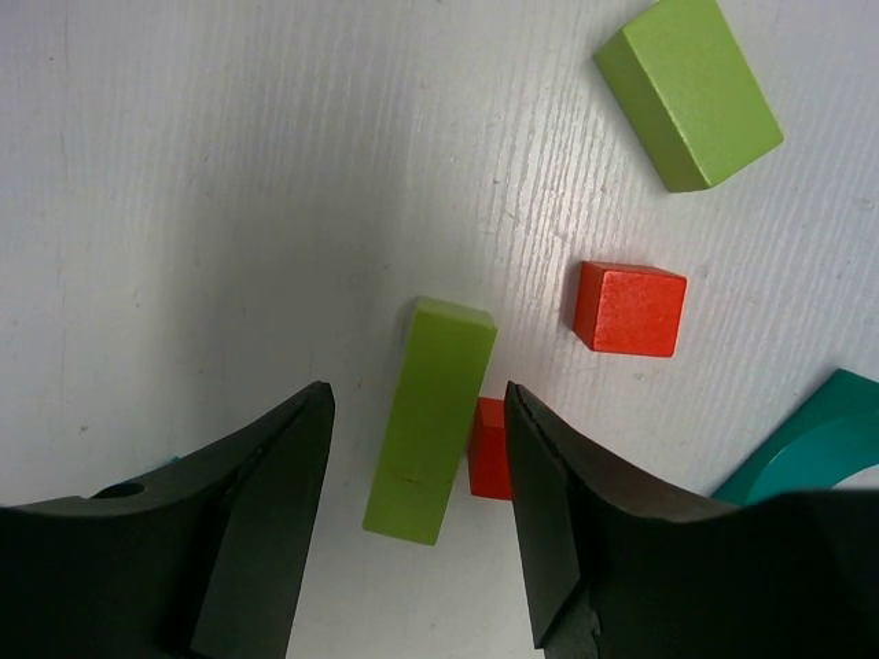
To avoid crossing, the arm entering from the image's right edge should take which object, the teal arch block located at x=828, y=442 or the red cube located at x=629, y=305?
The teal arch block.
To drag the teal arch block located at x=828, y=442 away from the centre of the photo, which way should it be pulled, left or right?
Right.
If a pan meant to centre the red cube located at x=629, y=305 went the right way but far too far, which edge of the view would the red cube located at x=629, y=305 drift toward, left or right?
Left.
Suppose the lime green block located at x=679, y=76 moved straight down the image without any sideways drift. Would it end up in the right half of the frame?
Yes.
If the robot turns its camera a little to the right, does the lime green block located at x=679, y=76 move toward the middle of the view?
Yes.
